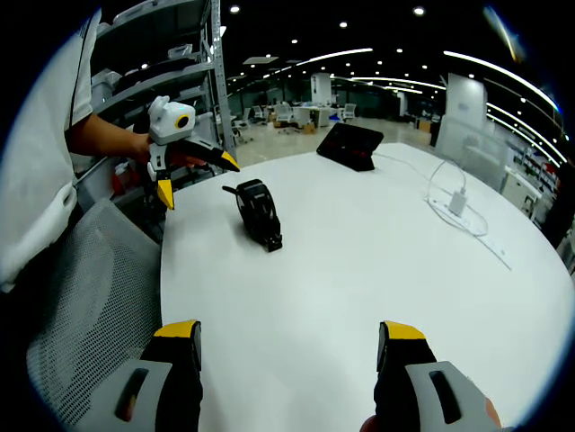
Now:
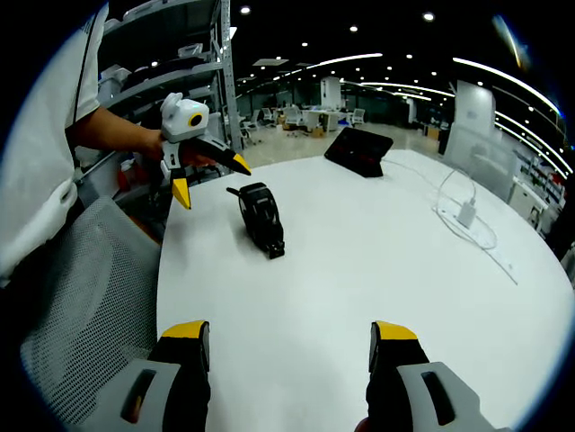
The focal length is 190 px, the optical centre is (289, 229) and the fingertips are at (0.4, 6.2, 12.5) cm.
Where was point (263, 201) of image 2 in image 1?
[260, 196]
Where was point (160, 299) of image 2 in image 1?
[164, 297]
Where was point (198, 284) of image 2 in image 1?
[201, 281]
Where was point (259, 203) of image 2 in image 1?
[256, 199]
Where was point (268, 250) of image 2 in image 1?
[266, 243]
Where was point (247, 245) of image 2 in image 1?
[246, 240]
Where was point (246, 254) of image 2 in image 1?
[245, 248]
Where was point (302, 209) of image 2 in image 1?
[298, 204]
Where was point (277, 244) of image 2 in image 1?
[275, 237]
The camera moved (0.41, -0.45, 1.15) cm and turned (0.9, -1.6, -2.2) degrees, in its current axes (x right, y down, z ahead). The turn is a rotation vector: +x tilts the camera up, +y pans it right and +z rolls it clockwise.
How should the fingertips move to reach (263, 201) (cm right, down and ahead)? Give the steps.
Match in image 1: (260, 196)
Lens distortion: small
Without the rotation = (260, 196) rotated by (-0.9, 1.6, 2.2) degrees = (267, 198)
Shift in x = 267 − 263 = 4 px, too small to triangulate
Depth by eye ≈ 26.3 cm
Right of the camera = (x − centre x) × depth ÷ focal length = (263 − 289) × 26.3 ÷ 190 = -3.6 cm
Down from the camera = (y − centre y) × depth ÷ focal length = (201 − 229) × 26.3 ÷ 190 = -3.9 cm
Offset = (right, down, depth) − fingertips = (-3.6, -3.9, 26.3) − (0.4, 6.2, 12.5) = (-4.0, -10.1, 13.8) cm
Is that point where the fingertips would close? no
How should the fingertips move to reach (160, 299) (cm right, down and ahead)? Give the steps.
Match in image 1: (164, 297)
Lens distortion: too large to triangulate
Depth by eye ≈ 21.4 cm
Right of the camera ≈ -18.5 cm
Down from the camera ≈ 10.0 cm
Offset = (right, down, depth) − fingertips = (-18.5, 10.0, 21.4) − (0.4, 6.2, 12.5) = (-18.9, 3.8, 8.9) cm
Is that point where the fingertips would close? no
